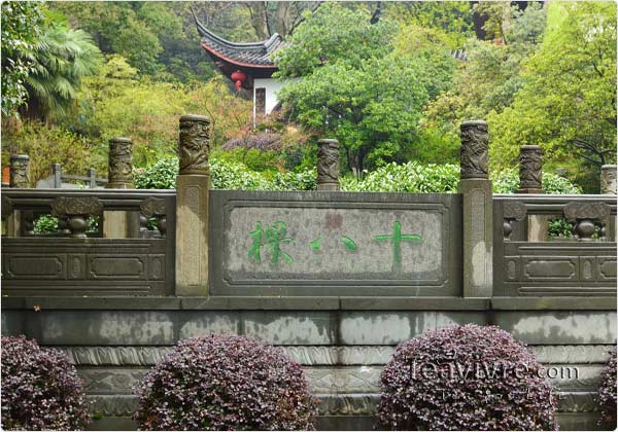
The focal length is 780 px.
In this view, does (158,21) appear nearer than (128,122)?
No

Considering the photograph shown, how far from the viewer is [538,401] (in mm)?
6000

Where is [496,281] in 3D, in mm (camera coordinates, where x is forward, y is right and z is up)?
(7047, 1701, -592)

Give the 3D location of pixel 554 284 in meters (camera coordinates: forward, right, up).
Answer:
(7.07, 2.23, -0.62)

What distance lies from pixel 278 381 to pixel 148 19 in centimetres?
2906

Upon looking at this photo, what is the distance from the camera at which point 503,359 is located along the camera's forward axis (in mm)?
6008

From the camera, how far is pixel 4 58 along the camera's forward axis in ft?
29.7

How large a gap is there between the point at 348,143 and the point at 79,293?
662 inches

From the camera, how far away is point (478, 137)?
276 inches

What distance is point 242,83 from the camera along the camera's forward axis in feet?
111

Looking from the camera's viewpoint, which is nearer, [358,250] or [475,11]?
[358,250]

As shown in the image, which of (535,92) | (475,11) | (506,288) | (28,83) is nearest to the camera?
(506,288)

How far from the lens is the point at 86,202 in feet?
22.5

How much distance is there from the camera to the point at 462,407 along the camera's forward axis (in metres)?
5.86

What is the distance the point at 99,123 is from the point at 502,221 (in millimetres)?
20642

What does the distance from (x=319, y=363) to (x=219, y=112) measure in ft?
66.8

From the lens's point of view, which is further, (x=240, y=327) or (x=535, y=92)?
(x=535, y=92)

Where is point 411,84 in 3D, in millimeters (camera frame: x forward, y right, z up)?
(23359, 3074, 3939)

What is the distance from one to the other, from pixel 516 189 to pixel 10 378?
8821 mm

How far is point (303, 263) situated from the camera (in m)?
6.97

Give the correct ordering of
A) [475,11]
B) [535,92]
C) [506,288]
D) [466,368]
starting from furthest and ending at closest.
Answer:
[475,11]
[535,92]
[506,288]
[466,368]

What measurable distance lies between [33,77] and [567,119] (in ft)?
47.9

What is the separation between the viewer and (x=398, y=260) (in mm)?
7059
